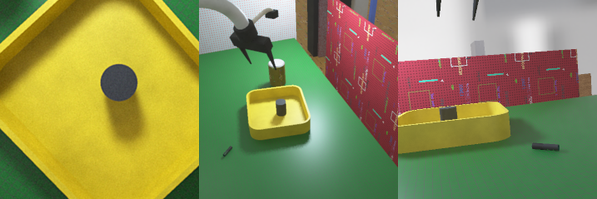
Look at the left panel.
<question>The cylinder at (119, 82) or point (15, 75), which one's closer?</question>
<answer>The closer one is the cylinder at (119, 82).</answer>
<question>Which of these is closer to the viewer: the bin at (94, 128) or point (198, 45)?</question>
<answer>That would be point (198, 45).</answer>
<question>Work out how far the bin at (94, 128) is from the cylinder at (119, 82). Give it in mm.</question>
<answer>Around 88 millimetres, point to point.</answer>
<question>Camera distance of point (178, 84) (mm)?</question>
<answer>393 millimetres.</answer>
<question>If I'm looking through this camera, how far away is point (14, 175) (mm)?</question>
<answer>I'd say 411 millimetres.</answer>
